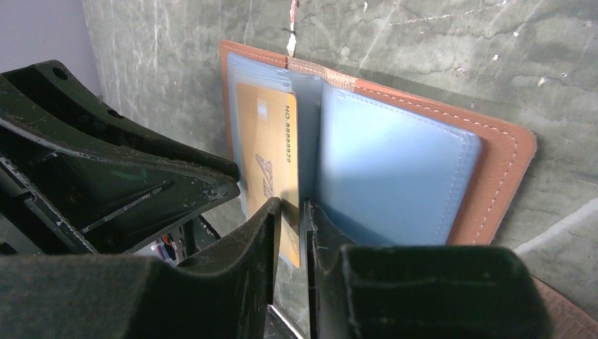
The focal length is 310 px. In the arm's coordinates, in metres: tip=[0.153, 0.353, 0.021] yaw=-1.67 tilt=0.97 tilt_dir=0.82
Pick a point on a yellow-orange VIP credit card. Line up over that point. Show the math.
Yellow-orange VIP credit card: at (266, 106)
Spot straight below the gripper: (292, 206)
Error right in the picture ≈ -0.016 m
Error up in the picture ≈ 0.047 m
Picture right, in the arm's axes = (cos(yaw), sin(yaw)) = (cos(-1.67), sin(-1.67)) = (-0.099, -0.995)
Picture up, in the arm's axes = (-sin(yaw), cos(yaw)) = (0.995, -0.099)
Move = error right · picture right + error up · picture up = -0.016 · (-0.099, -0.995) + 0.047 · (0.995, -0.099) = (0.048, 0.011) m
Target = tip + move = (0.153, 0.353) + (0.048, 0.011) = (0.201, 0.364) m
Length of the move = √(0.048² + 0.011²) = 0.049 m
Lined up already (within 0.02 m)? 0.049 ≥ 0.02, so no
